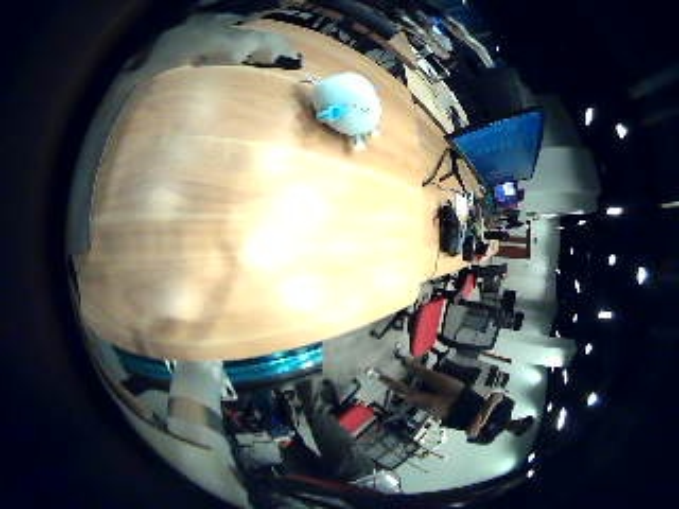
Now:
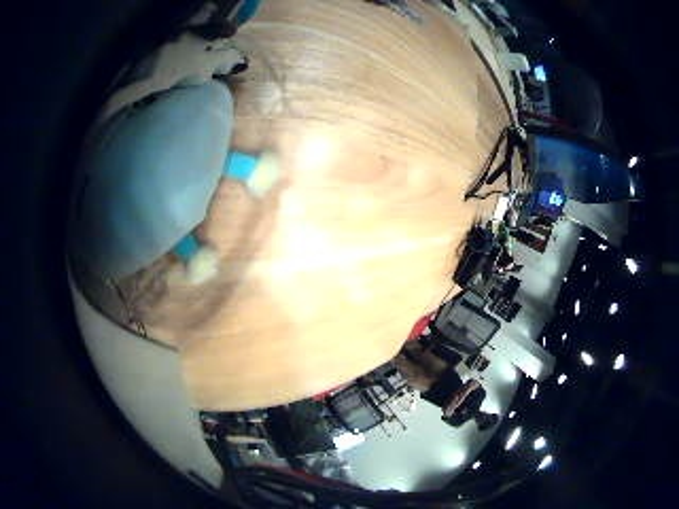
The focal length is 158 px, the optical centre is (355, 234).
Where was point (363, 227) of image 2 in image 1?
[383, 168]
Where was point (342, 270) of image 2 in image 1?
[379, 181]
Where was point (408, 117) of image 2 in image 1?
[390, 138]
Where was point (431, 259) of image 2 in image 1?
[414, 199]
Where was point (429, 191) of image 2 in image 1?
[402, 164]
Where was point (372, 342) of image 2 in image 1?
[397, 252]
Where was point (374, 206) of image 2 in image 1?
[385, 162]
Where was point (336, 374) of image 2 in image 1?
[379, 285]
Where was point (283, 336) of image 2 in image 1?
[358, 208]
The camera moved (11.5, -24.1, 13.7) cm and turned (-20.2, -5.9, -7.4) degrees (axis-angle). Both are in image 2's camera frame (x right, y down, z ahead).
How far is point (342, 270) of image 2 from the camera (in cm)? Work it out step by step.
Same point in image 1: (379, 181)
Lens distortion: small
Without the rotation = (379, 181) rotated by (20.2, 5.9, 7.4) degrees = (416, 111)
Shift in y = 111 - 270 = -159 px
Pixels from centre = 111 - 234 = -123 px
Depth = (focal length * move down - pixels from centre * move ahead) / shift = (158 * (-24.1) - (-123) * 13.7) / (-159) = (-3807.8 - (-1685.1)) / (-159) = -2122.7 / (-159) = 13.4 cm
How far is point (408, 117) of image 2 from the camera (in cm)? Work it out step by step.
Same point in image 1: (390, 138)
Lens distortion: too large to triangulate
Estimated depth ~ 10.5 cm
